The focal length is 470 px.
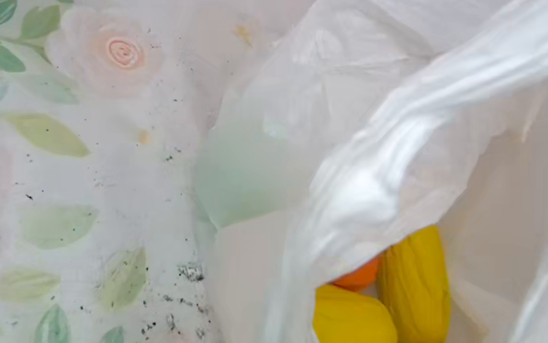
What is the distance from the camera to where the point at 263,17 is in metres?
0.498

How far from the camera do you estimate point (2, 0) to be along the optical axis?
346 millimetres

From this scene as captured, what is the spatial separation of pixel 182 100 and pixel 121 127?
0.062 m

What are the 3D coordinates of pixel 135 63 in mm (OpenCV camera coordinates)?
(-119, -86, 384)

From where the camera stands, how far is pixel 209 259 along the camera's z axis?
1.077ft

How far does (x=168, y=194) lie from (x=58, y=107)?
0.101 meters

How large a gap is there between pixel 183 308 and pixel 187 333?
1.4cm

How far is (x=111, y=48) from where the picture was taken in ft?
1.238

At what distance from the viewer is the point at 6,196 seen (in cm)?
27.8

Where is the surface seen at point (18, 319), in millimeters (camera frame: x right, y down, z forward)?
(-143, 77, 251)

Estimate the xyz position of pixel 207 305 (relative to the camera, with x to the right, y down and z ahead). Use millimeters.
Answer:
(-46, 81, 312)

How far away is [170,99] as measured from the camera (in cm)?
38.2

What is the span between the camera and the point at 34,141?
0.305 m

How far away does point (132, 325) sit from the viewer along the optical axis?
0.922 ft

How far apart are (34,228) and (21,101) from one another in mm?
93

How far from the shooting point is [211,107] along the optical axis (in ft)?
1.312

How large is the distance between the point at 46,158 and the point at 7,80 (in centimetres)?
6.7

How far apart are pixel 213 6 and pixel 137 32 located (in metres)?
0.099
